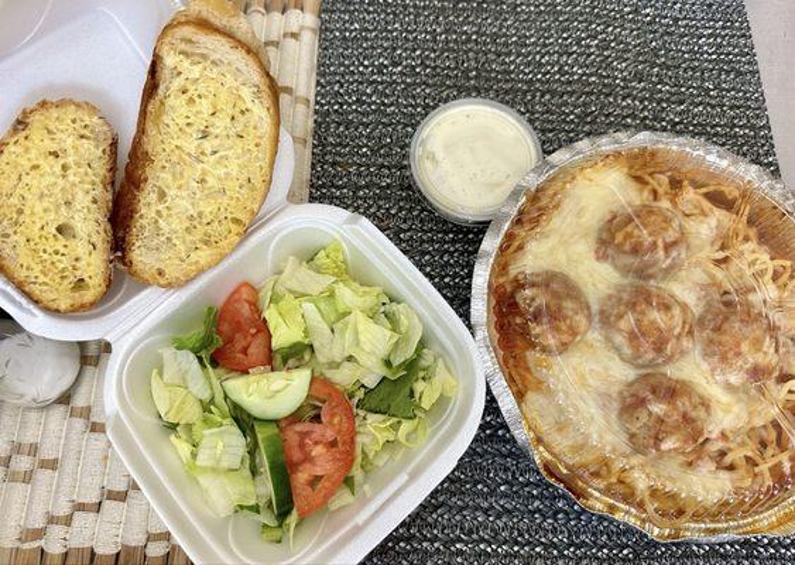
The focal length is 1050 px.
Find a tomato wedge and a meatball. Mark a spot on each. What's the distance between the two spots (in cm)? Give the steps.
Tomato wedge: pixel (319, 448), depth: about 45.7 cm
Meatball: pixel (647, 324), depth: about 46.2 cm
Offset across the image: about 15.3 cm
Depth offset = 46.2 - 45.7 = 0.5 cm
Distance = sqrt(offset across the image^2 + depth offset^2) = sqrt(15.3^2 + 0.5^2) = 15.3 cm
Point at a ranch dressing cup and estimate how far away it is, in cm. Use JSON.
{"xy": [472, 158], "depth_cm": 52.3}
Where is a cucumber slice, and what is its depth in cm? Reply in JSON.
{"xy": [274, 466], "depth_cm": 45.2}
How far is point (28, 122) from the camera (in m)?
0.477
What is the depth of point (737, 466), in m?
0.465
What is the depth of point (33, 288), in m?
0.466
